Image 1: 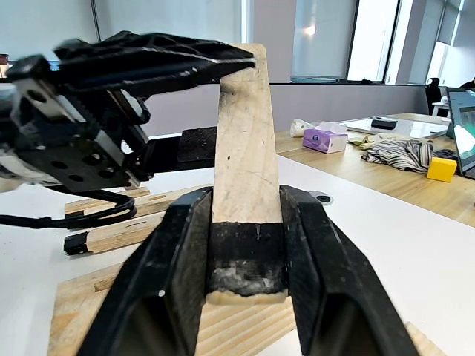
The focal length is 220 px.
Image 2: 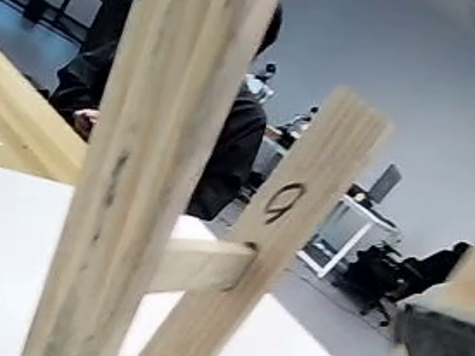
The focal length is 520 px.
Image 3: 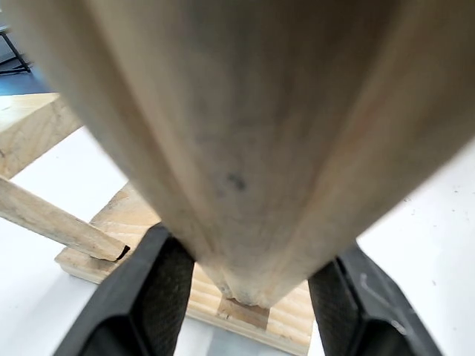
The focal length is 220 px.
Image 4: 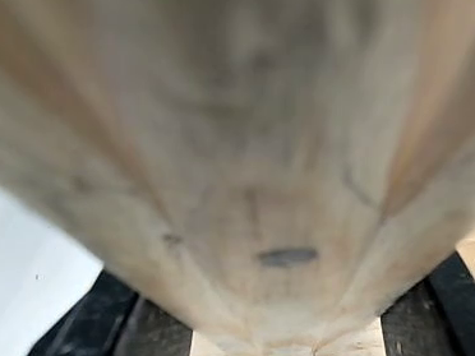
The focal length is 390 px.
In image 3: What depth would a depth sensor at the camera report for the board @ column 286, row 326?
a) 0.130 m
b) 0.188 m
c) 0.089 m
a
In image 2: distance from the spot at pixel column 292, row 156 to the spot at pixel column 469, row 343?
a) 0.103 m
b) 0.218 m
b
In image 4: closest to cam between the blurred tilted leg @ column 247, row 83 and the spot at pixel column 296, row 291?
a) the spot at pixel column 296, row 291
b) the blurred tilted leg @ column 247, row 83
b
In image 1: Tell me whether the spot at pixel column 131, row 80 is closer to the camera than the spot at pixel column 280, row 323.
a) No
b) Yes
b
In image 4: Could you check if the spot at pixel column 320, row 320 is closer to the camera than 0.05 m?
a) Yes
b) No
b
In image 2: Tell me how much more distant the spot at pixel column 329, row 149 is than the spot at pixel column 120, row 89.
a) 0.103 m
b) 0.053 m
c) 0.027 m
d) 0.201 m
a
